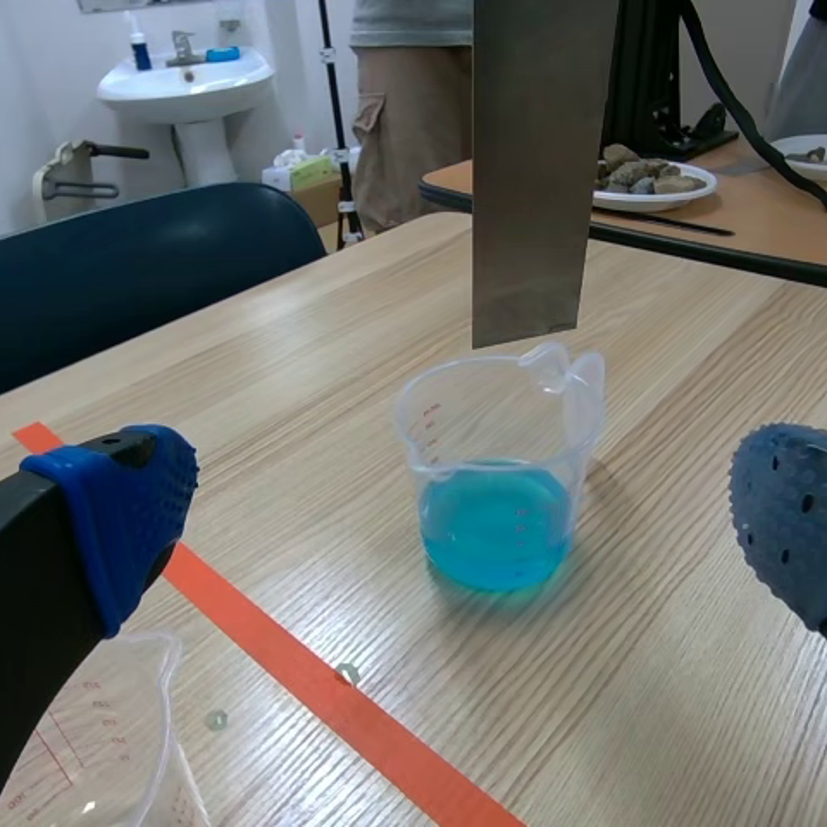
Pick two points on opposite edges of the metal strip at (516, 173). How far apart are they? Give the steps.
Real span ≈ 4.0 cm
Edges: (473, 173), (592, 174)
Span in pixels = √((592 − 473)² + (174 − 173)²) = 119 px
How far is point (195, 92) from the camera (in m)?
2.065
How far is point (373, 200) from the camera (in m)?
1.207
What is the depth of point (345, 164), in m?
1.989
